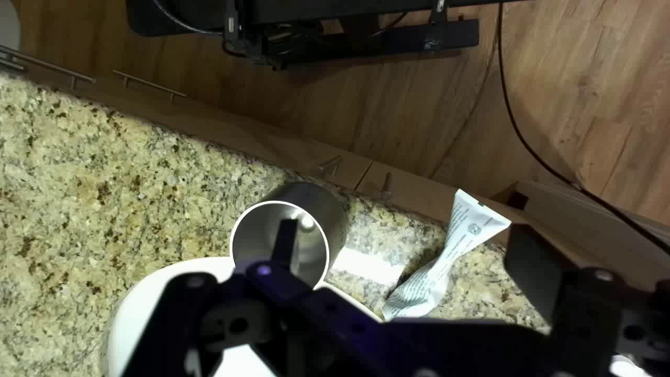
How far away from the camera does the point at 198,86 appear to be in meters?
1.221

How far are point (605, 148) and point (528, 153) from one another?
194 millimetres

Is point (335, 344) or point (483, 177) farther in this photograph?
point (483, 177)

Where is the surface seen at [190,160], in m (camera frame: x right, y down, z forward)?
(-0.153, -0.031, 0.408)

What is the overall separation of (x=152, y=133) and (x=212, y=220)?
11.2 cm

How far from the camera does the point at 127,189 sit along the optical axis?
42.6 cm

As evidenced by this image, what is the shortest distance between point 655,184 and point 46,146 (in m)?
1.342

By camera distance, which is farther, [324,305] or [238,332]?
[238,332]

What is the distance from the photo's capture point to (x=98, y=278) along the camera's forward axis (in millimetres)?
452

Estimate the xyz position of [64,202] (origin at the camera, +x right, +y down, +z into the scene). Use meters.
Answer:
(-0.310, 0.014, 0.442)

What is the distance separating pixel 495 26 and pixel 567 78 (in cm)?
23.7

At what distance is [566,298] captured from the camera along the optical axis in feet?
0.319

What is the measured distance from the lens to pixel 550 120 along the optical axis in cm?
106.2

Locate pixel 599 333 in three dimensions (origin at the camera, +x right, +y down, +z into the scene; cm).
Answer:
(5.8, 3.1, 8.4)

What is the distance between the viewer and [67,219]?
44.5cm

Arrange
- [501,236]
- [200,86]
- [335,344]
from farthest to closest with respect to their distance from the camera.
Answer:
1. [200,86]
2. [501,236]
3. [335,344]

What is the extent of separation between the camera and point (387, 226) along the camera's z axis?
387mm

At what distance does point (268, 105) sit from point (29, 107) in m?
0.794

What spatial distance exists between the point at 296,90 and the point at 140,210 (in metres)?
0.819

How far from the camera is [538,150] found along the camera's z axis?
3.546ft

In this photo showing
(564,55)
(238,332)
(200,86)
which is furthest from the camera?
(200,86)

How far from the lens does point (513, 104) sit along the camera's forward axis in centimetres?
107.1

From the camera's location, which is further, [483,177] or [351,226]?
[483,177]
